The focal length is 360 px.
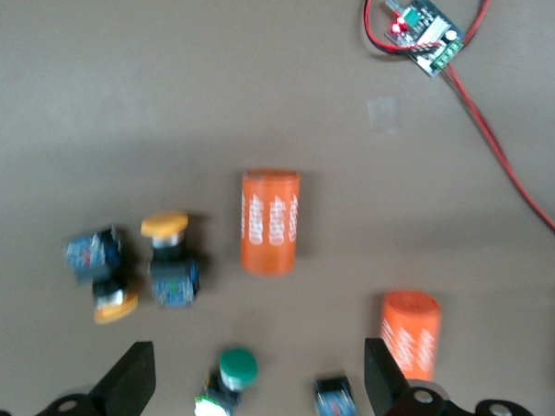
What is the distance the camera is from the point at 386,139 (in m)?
0.29

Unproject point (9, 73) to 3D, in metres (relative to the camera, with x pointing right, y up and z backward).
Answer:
(-0.221, 0.111, -0.297)

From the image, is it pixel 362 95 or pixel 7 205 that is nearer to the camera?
pixel 362 95

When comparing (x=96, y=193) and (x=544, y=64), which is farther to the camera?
(x=96, y=193)

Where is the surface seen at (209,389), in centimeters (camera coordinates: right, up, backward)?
(-6.6, -17.7, -34.2)

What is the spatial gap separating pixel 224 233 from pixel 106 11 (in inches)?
7.93

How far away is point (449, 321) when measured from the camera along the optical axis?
0.33 meters

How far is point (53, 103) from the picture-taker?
30.2cm

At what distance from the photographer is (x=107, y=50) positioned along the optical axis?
288 millimetres

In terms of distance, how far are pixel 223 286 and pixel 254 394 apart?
12.9cm

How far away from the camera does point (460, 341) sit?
337 mm

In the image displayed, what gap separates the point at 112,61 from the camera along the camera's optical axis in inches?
11.39

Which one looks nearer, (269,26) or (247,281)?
(269,26)

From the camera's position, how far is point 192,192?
317mm

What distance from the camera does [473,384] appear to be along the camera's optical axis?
0.35 m

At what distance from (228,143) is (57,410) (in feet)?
0.76

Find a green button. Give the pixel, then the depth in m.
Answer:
(235, 374), 0.327 m

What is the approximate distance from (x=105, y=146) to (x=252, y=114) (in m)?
0.13
